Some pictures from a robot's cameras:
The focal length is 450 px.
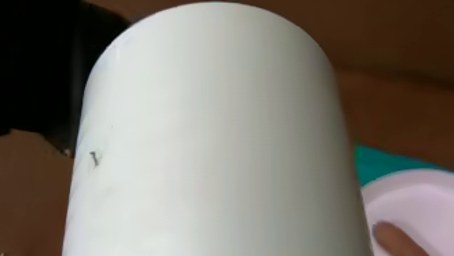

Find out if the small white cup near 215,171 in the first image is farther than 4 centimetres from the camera yes
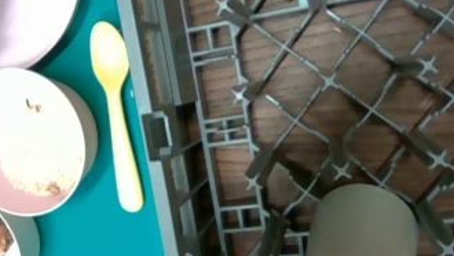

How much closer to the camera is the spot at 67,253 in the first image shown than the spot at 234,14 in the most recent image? 22.3 centimetres
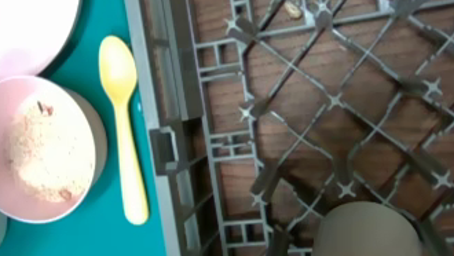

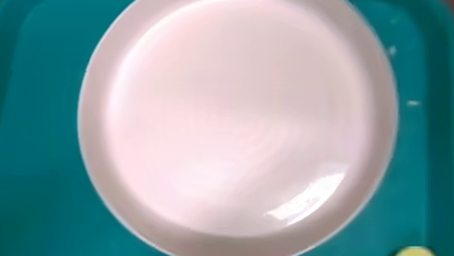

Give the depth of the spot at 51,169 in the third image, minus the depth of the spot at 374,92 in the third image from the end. 5.7 centimetres
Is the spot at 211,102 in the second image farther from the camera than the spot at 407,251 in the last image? yes
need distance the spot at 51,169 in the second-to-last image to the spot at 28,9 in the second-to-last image 14.2 centimetres
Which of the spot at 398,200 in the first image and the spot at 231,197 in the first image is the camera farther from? the spot at 398,200 in the first image
